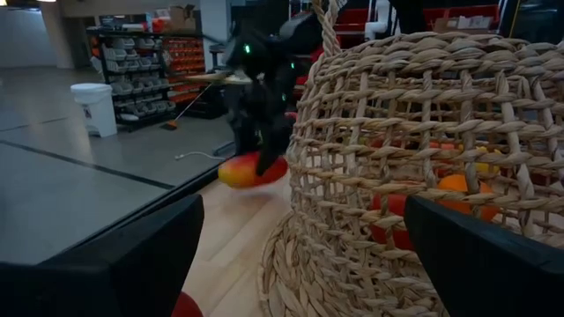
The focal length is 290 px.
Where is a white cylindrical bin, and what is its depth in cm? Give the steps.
Pixel: (92, 93)
Endpoints: (90, 84), (97, 134)
Size in the image = √((97 - 90)² + (134 - 84)²) = 50 px
Actual size ≈ 51.4 cm
Depth = focal length · actual size / size in the image = 290 · 51.4 / 50 = 298.1 cm
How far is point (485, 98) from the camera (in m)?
0.14
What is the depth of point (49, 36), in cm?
487.6
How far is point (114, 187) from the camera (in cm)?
214.0
